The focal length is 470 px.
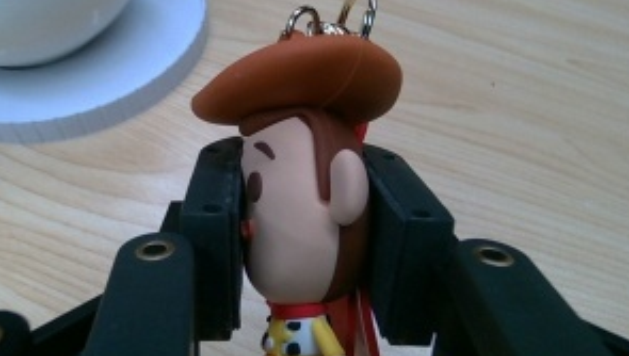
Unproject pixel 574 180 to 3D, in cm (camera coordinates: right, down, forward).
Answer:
(11.9, 0.1, 22.9)

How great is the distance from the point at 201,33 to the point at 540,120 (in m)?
0.18

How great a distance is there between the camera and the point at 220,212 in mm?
74

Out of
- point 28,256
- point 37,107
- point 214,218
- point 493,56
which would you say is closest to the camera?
point 214,218

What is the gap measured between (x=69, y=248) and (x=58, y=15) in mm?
98

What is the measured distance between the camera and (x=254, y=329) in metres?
0.17

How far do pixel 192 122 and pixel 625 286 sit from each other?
0.650 feet

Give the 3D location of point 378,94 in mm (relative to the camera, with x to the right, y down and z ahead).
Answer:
(12, -16, 92)

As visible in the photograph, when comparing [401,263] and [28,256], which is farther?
[28,256]

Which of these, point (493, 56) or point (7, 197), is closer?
point (7, 197)

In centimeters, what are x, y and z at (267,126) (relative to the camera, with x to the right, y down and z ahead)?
(-0.9, -1.0, 9.0)

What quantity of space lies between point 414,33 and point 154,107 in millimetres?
157

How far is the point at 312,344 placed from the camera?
81 millimetres

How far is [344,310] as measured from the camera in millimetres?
86

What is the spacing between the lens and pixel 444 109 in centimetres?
24.7

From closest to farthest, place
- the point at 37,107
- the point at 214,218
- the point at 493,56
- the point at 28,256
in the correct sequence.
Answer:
the point at 214,218 < the point at 28,256 < the point at 37,107 < the point at 493,56

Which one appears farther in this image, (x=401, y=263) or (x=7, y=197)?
(x=7, y=197)

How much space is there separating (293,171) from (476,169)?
0.16m

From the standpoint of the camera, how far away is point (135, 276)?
6.3 centimetres

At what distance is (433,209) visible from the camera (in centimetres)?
7.8

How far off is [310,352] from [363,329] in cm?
1.3

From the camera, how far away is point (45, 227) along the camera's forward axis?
0.18 metres

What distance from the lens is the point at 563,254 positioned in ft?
0.68
